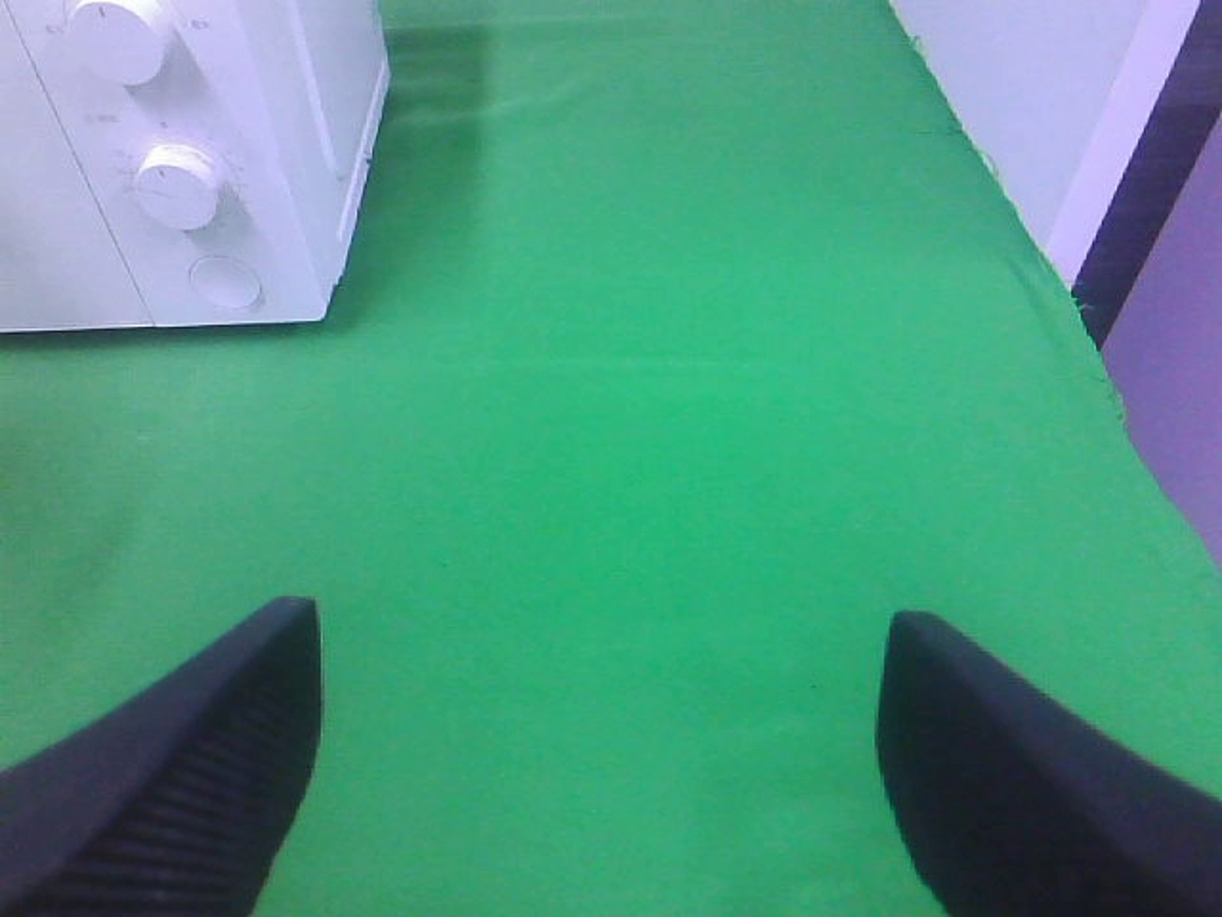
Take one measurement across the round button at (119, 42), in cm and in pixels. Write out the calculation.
Real size ≈ 3.9 cm
Opposite edges: (69, 42), (168, 42)
Size in the image = 168 − 69 = 99 px
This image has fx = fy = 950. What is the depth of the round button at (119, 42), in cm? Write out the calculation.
Depth = focal length × real size / size in the image = 950 × 3.9 / 99 = 37.4 cm
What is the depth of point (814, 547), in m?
0.427
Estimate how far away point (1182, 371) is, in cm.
108.9
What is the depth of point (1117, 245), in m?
1.135
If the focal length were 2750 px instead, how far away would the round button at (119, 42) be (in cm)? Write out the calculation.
Depth = focal length × real size / size in the image = 2750 × 3.9 / 99 = 108.3 cm
